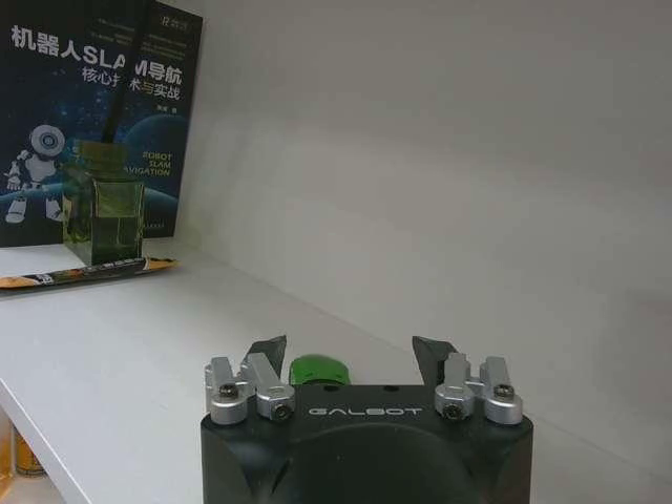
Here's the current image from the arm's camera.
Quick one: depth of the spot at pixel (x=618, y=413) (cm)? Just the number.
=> 30
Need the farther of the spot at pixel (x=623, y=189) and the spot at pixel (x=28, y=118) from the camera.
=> spot at pixel (x=28, y=118)
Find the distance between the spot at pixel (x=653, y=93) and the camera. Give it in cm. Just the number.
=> 27
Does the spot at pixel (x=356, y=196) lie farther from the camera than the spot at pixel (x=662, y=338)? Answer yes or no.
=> Yes
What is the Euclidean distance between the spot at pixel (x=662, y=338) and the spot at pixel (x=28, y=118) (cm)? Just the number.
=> 63
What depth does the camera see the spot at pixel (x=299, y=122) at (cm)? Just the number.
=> 46
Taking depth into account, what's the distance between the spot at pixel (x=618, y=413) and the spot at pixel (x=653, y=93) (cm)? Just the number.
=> 23
